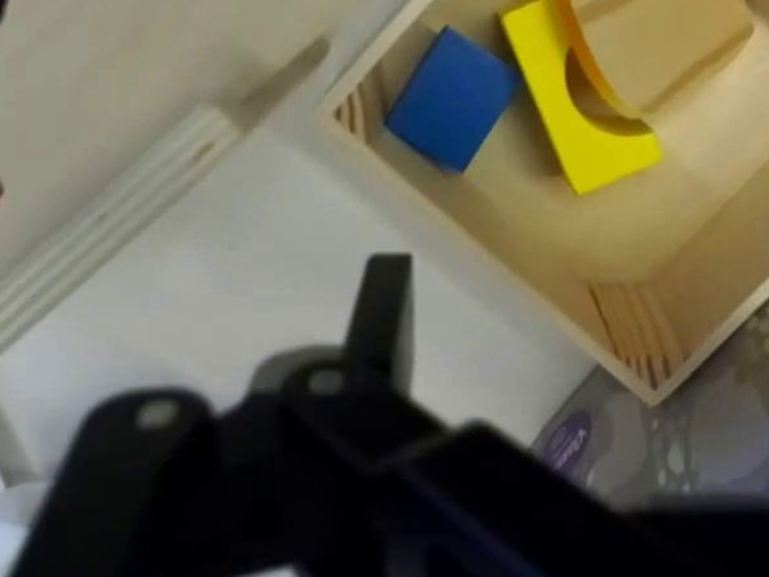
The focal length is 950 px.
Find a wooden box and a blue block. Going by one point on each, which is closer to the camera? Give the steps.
Wooden box: pixel (643, 265), depth ≈ 32.8 cm
Blue block: pixel (459, 91), depth ≈ 29.1 cm
Compare the depths: 29.1 < 32.8
Closer: blue block
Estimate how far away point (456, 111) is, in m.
0.293
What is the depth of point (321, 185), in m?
0.320
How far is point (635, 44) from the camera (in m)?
0.274
